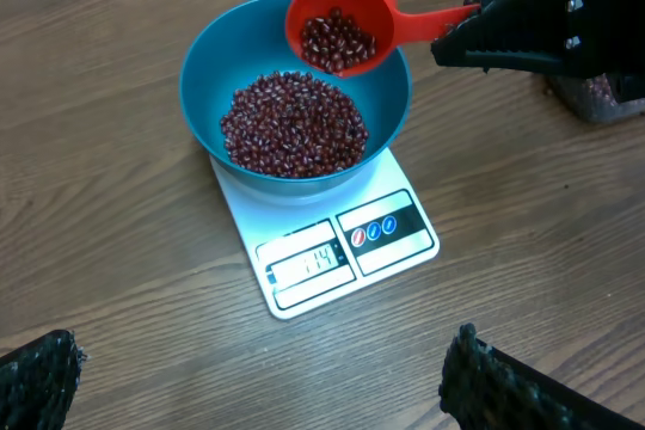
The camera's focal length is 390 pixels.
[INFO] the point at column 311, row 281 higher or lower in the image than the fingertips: higher
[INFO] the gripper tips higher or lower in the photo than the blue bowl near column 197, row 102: lower
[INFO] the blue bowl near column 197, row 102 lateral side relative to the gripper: left
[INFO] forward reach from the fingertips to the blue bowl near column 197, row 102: 24.0 cm
